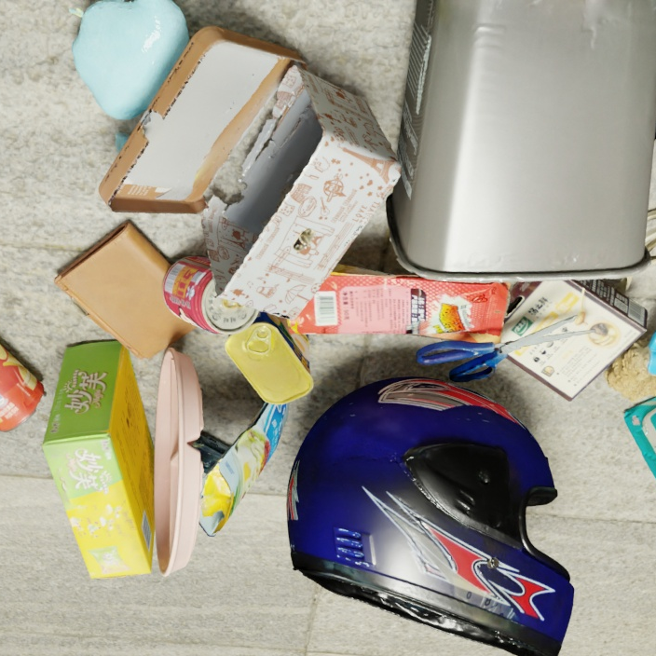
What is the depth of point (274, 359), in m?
0.839
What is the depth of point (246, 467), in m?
0.874
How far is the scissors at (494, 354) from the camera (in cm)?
83.2
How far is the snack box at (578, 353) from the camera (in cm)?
84.9
